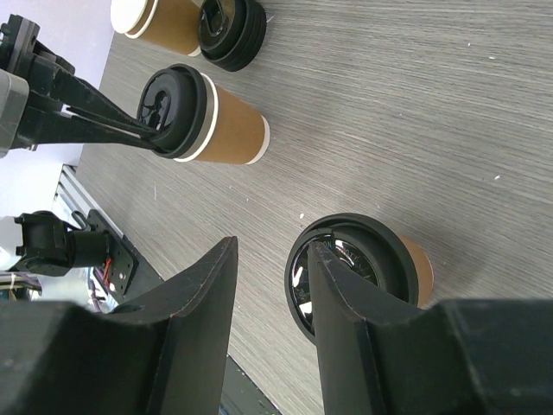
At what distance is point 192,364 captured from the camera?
0.072m

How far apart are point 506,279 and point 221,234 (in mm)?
298

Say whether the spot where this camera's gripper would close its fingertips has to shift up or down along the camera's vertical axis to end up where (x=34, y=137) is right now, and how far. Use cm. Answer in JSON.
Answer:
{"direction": "up", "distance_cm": 6.1}

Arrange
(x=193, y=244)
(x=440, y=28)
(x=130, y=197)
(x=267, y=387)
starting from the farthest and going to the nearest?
(x=130, y=197), (x=193, y=244), (x=267, y=387), (x=440, y=28)

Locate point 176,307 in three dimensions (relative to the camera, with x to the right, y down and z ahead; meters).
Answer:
(-0.022, 0.022, 0.073)

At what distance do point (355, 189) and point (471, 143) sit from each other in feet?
0.328

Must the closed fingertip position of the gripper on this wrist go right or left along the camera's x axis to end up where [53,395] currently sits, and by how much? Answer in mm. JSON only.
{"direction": "left", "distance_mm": 20}

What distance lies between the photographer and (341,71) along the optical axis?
0.332 m

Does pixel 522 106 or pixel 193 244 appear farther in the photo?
pixel 193 244

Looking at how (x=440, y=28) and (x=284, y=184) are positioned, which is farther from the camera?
(x=284, y=184)

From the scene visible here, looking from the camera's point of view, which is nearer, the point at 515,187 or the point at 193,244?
the point at 515,187

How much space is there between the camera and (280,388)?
1.139 ft

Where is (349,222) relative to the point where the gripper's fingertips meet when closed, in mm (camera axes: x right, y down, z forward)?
(47, -8, 58)

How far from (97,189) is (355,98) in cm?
55.0

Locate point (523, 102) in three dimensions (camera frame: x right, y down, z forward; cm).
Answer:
(17.4, -7.4, 23.7)

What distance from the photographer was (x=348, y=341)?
0.210 feet

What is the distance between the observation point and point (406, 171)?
285mm

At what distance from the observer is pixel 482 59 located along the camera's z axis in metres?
0.255

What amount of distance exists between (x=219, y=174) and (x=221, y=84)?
12.1 centimetres

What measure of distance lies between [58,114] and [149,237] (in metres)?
0.329

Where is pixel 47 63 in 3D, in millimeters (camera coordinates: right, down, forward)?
(-138, -86, 201)

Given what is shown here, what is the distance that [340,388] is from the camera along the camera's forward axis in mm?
74

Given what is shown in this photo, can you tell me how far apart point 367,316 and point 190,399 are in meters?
0.046

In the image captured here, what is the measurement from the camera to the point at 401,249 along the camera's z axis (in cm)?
18.9

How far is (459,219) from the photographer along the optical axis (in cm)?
25.6

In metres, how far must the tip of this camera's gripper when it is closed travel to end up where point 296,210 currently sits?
0.206

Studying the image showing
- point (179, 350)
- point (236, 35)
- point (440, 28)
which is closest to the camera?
point (179, 350)
